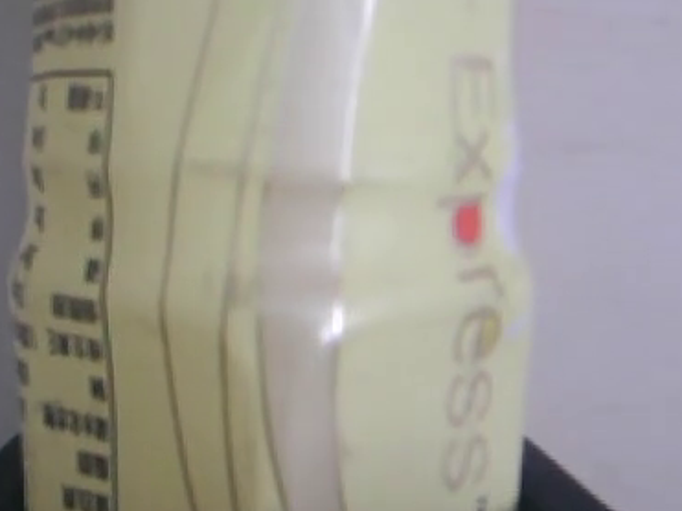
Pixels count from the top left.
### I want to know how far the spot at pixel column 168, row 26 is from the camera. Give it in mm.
73

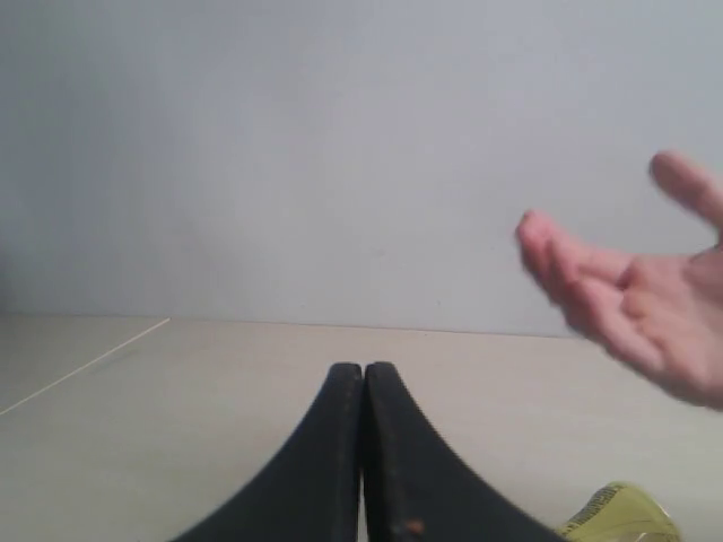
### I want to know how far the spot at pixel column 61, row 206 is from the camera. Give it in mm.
1135

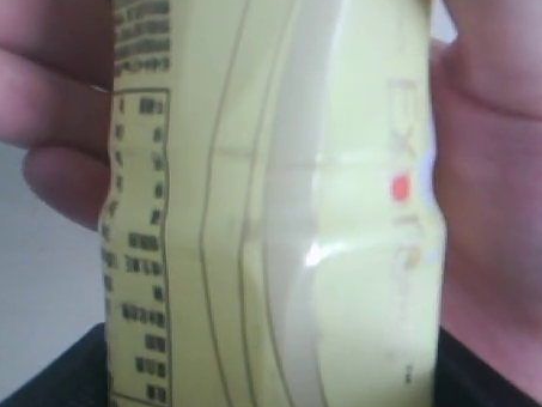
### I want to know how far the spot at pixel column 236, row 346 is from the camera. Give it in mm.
81

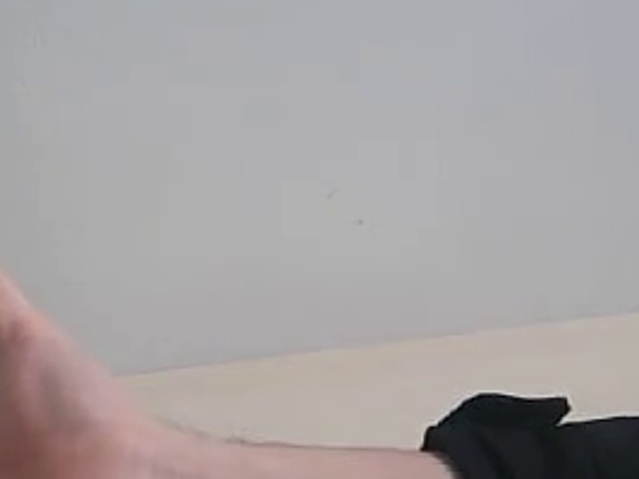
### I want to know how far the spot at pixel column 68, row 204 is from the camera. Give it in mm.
670

